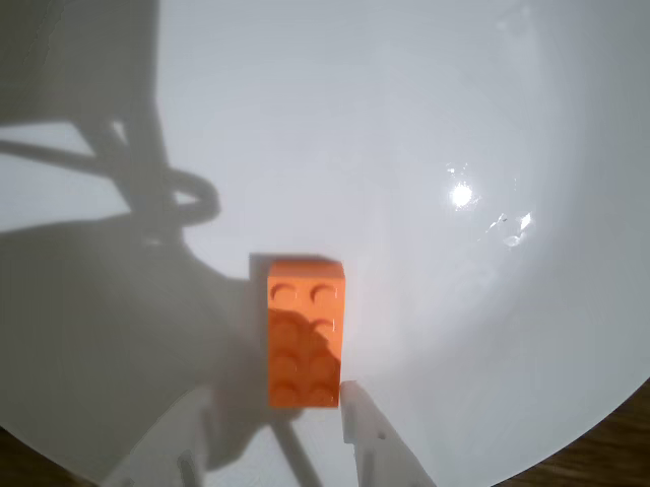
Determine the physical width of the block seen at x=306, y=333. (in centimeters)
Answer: 1.8 cm
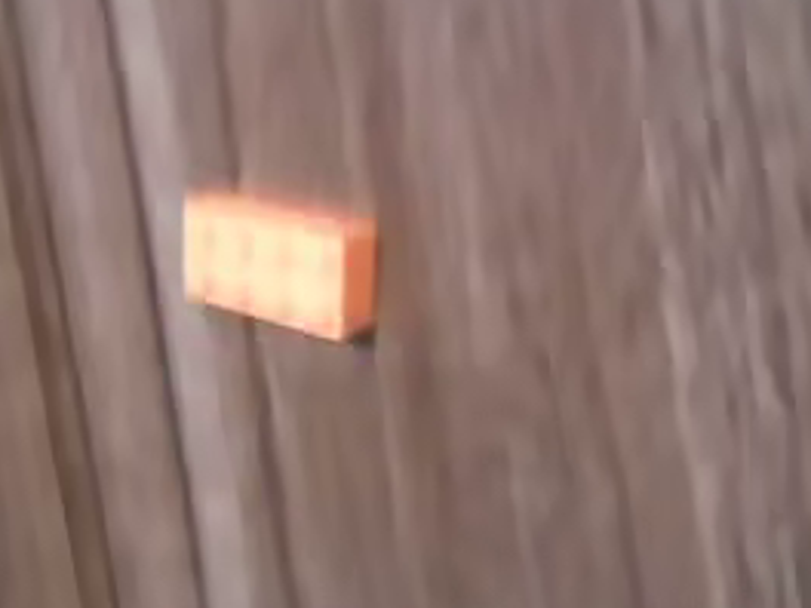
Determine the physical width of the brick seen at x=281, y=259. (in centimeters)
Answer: 1.9 cm
